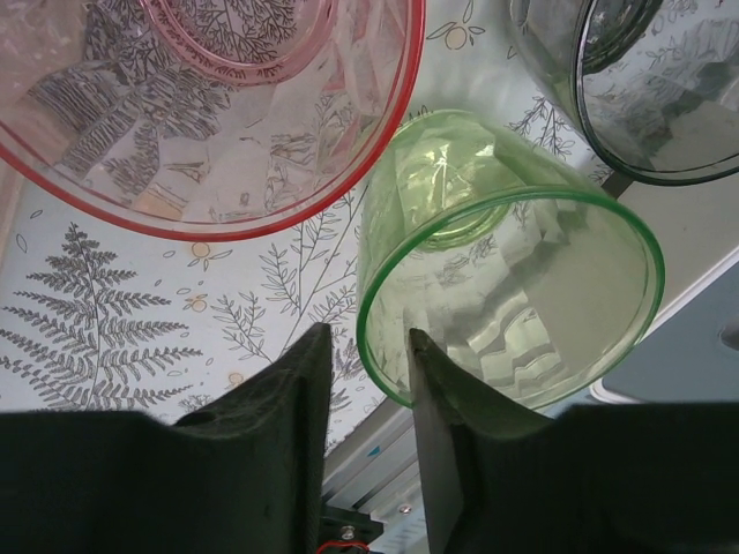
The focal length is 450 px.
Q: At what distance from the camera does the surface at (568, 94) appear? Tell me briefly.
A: Approximately 0.102 m.
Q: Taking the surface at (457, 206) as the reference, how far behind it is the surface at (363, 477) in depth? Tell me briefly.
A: Roughly 0.241 m.
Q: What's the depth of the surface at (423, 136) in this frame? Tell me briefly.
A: About 0.171 m from the camera.
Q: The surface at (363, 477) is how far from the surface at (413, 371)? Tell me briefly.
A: 0.258 m
